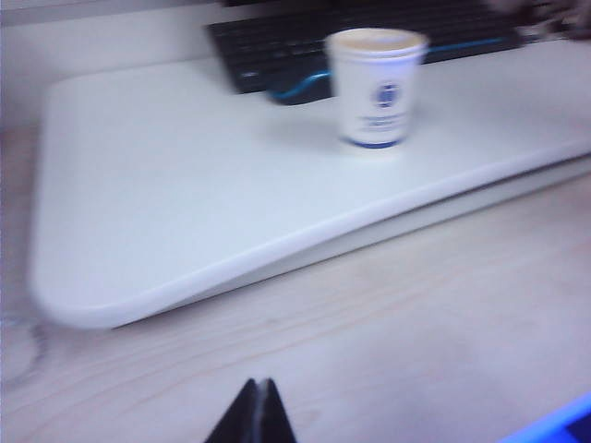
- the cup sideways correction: Right: 5.7 cm
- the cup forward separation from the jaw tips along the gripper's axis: 25.2 cm
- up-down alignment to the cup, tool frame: Up: 3.4 cm
